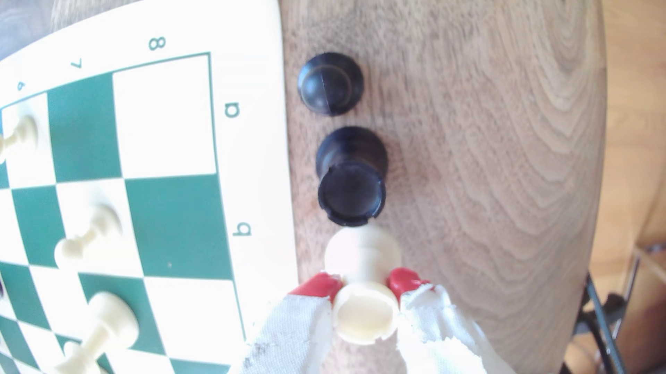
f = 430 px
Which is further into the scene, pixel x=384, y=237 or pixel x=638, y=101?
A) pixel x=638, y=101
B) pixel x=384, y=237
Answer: A) pixel x=638, y=101
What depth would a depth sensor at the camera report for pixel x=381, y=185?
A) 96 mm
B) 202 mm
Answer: A) 96 mm
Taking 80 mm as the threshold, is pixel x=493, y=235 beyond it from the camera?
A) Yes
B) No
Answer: A) Yes
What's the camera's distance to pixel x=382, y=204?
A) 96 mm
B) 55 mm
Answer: A) 96 mm
